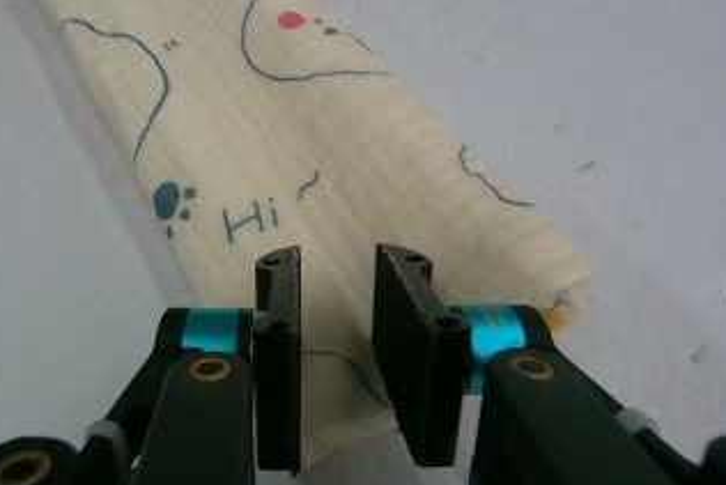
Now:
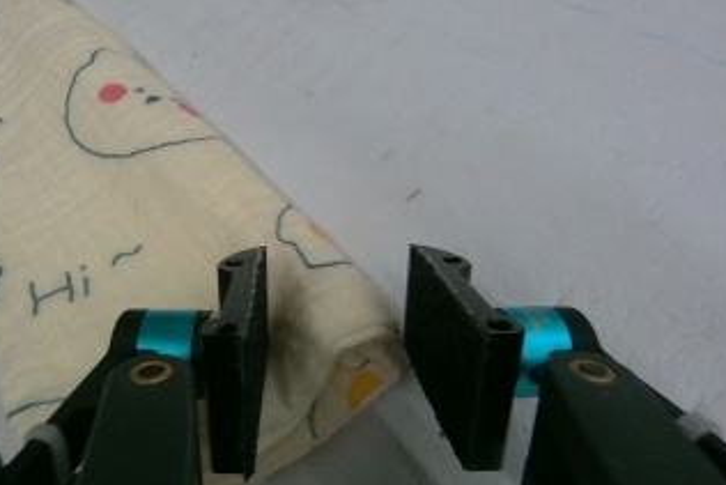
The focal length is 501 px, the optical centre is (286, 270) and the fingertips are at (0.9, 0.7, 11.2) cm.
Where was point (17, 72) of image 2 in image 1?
out of view
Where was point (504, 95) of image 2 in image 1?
[682, 88]
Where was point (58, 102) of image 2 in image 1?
[233, 28]
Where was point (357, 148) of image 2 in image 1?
[529, 115]
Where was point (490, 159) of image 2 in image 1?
[666, 145]
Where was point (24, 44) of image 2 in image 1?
out of view
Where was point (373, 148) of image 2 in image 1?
[545, 118]
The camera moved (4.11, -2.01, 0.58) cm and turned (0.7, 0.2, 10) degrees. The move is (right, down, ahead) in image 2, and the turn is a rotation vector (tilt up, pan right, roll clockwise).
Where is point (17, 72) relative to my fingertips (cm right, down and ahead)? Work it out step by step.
Same point in image 1: out of view, so can't triangulate
Estimated depth ≈ 18.0 cm
Right of the camera ≈ -9.8 cm
Down from the camera ≈ -7.2 cm
Offset = (right, down, depth) - fingertips = (-9.8, -7.2, 18.0) - (0.9, 0.7, 11.2) = (-10.7, -7.9, 6.8) cm
Between the fingers? no
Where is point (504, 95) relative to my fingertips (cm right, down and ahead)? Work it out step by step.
Same point in image 1: (682, 88)
Lens distortion: small
With the camera's turn undone = (682, 88) rotated by (-0.7, -0.2, -10) degrees = (640, 30)
Shift in x = 640 - 504 = 136 px
Pixels from centre = 640 - 286 = 354 px
Depth = (focal length × move right - pixels from centre × move ahead) / shift = (501 × 4.11 - 354 × 0.58) / 136 = (2059.11 - 205.32) / 136 = 1853.79 / 136 = 13.6 cm
Right of the camera = (x - centre x) × depth / focal length = (504 - 286) × 13.6 / 501 = 5.9 cm
Down from the camera = (y - centre y) × depth / focal length = (95 - 270) × 13.6 / 501 = -4.8 cm
Offset = (right, down, depth) - fingertips = (5.9, -4.8, 13.6) - (0.9, 0.7, 11.2) = (5.0, -5.5, 2.4) cm
Between the fingers? no
